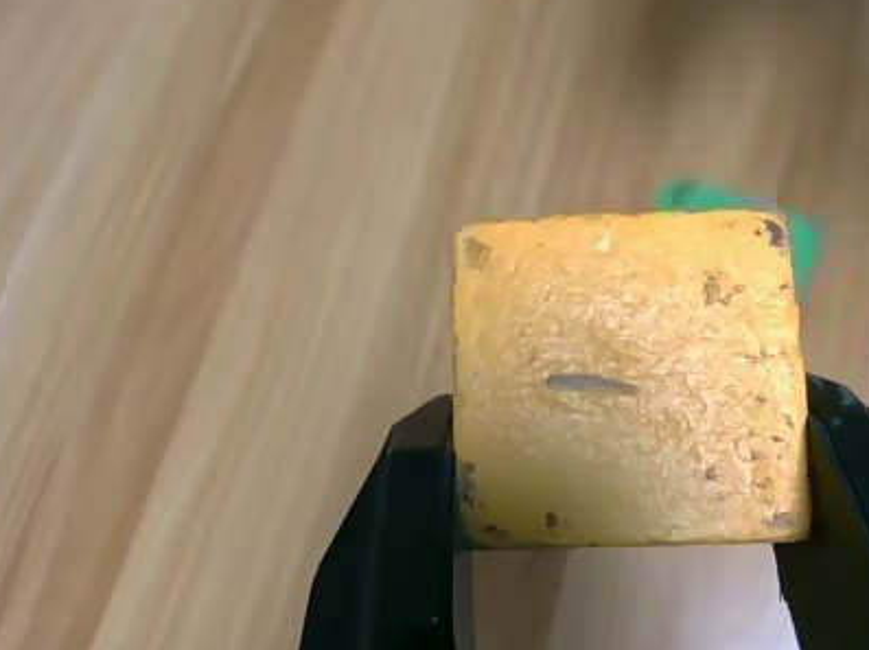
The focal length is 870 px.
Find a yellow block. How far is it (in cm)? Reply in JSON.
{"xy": [633, 379], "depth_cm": 10.8}
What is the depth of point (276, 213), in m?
0.319
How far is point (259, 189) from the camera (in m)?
0.322
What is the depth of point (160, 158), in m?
0.329
